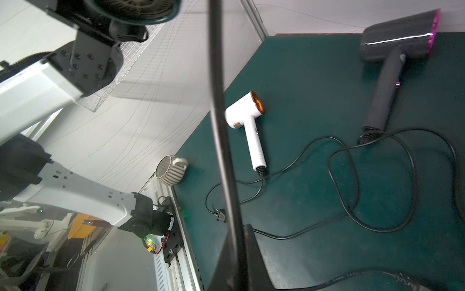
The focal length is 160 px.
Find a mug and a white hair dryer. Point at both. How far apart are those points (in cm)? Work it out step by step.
Mug: at (172, 167), depth ~ 57.9 cm
White hair dryer: at (241, 113), depth ~ 50.7 cm
Offset across the image ~ 29.6 cm
Depth offset = 57.9 - 50.7 = 7.2 cm
Total distance = sqrt(offset across the image**2 + depth offset**2) = sqrt(29.6**2 + 7.2**2) = 30.5 cm
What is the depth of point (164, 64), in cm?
62.2
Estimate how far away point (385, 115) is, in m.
0.310
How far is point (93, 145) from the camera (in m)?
0.605
